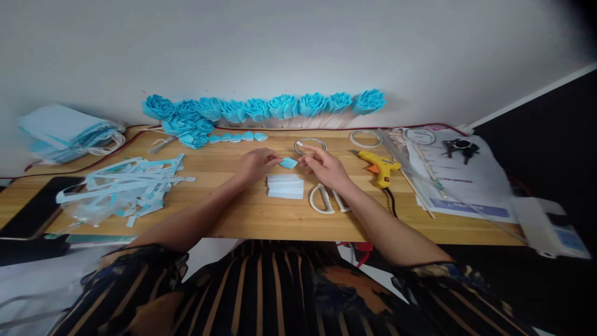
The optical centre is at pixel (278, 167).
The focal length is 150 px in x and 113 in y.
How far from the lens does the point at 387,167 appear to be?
354 millimetres

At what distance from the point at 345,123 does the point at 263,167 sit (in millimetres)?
336

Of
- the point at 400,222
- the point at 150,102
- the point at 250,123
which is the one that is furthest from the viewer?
the point at 250,123

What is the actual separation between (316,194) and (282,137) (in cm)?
24.1

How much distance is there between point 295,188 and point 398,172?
27.6 centimetres

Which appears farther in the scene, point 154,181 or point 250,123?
point 250,123

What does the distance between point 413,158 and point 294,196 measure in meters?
0.341

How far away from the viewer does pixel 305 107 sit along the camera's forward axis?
1.113 feet

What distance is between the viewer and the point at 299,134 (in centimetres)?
45.1

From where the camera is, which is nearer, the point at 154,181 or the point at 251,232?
the point at 251,232

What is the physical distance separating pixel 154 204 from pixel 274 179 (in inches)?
10.51

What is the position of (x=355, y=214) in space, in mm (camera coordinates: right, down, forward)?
(148, 120, 283)

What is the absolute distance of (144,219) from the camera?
1.009 feet

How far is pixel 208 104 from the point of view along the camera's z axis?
35.6 cm

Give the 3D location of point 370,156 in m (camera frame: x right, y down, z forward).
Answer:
(0.235, -0.038, 0.373)

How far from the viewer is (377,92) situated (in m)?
0.320

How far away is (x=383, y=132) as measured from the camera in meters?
0.438

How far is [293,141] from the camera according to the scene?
1.415 ft

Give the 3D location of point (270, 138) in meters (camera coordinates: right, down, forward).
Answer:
(-0.025, -0.113, 0.434)

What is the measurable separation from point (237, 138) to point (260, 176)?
197 mm

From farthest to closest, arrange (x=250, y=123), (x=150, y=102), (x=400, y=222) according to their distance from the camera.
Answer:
(x=250, y=123) > (x=150, y=102) > (x=400, y=222)

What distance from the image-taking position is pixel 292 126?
45.9 cm
